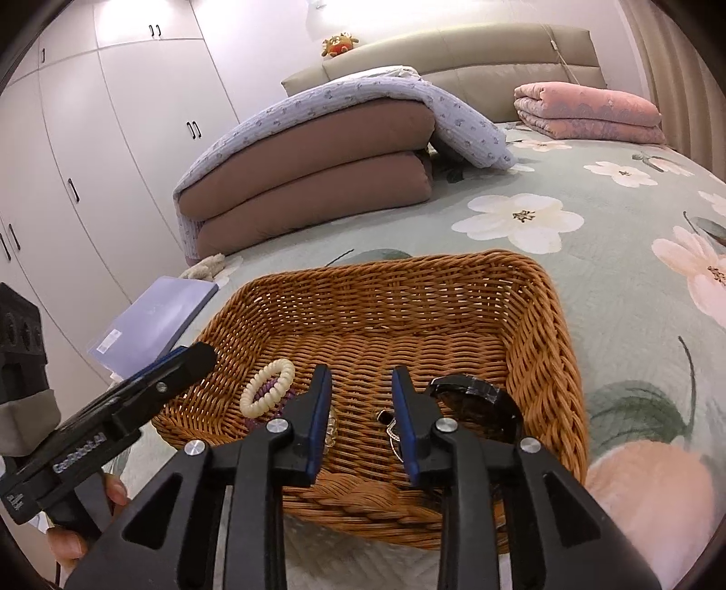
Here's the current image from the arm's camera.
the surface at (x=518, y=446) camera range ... 6.7 centimetres
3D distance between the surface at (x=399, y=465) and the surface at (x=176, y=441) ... 15.2 centimetres
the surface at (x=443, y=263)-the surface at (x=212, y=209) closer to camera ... The surface at (x=443, y=263)
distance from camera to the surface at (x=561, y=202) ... 33.8 centimetres
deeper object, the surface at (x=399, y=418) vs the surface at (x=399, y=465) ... The surface at (x=399, y=465)
